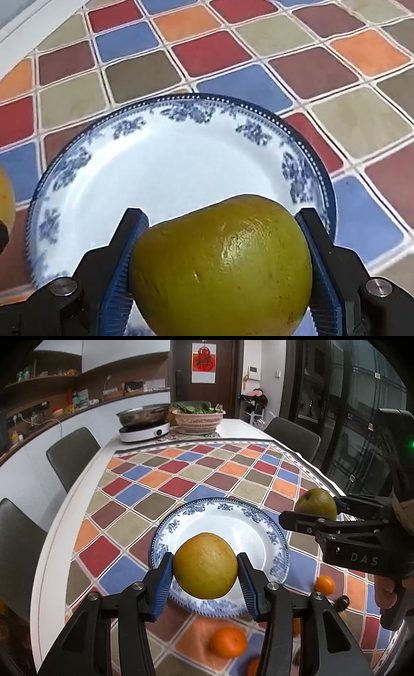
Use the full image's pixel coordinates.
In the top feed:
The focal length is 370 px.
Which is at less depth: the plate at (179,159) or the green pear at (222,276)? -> The green pear is closer to the camera.
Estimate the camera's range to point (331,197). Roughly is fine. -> Its depth is about 24 cm.
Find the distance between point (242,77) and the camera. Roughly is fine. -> Around 34 cm.
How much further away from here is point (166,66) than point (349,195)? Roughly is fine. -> 11 cm.
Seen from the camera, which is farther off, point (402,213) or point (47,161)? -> It's point (47,161).
